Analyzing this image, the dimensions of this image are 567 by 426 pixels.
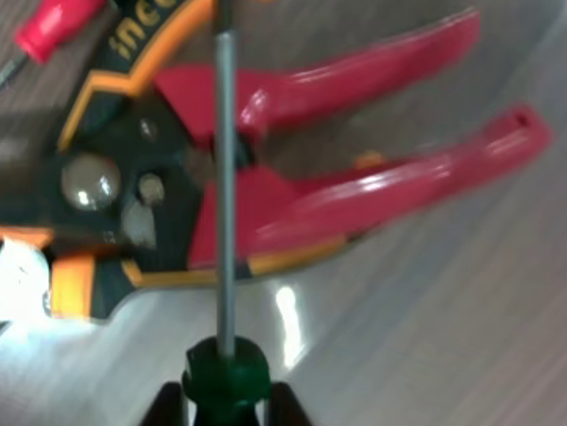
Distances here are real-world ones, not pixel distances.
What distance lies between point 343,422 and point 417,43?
134mm

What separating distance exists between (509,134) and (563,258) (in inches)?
3.49

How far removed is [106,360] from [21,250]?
51mm

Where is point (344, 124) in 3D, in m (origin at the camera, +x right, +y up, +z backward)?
(0.018, 0.026, -0.158)

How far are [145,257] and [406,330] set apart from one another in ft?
0.34

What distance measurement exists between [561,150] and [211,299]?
128 millimetres

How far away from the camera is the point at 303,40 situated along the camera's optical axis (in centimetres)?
14.7

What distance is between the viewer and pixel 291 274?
167 mm

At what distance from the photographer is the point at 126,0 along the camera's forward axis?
0.11 meters

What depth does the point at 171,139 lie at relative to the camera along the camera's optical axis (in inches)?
4.64

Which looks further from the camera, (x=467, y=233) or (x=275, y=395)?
(x=467, y=233)

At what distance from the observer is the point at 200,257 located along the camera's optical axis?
0.12 meters

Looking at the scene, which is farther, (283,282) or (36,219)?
(283,282)

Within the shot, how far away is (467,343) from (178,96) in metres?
0.14

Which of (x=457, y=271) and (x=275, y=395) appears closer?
(x=275, y=395)

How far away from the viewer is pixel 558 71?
0.17 metres

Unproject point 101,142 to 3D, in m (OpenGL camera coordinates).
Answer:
(-0.043, 0.017, -0.116)

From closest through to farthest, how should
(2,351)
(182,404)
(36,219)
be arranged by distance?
(182,404) → (36,219) → (2,351)

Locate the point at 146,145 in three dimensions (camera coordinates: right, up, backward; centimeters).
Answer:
(-3.2, 1.6, -11.7)

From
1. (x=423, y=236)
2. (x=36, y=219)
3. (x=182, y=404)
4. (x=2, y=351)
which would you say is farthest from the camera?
(x=423, y=236)

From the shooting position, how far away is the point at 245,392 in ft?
0.28

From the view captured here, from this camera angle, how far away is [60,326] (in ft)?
0.49

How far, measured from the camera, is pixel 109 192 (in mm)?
116
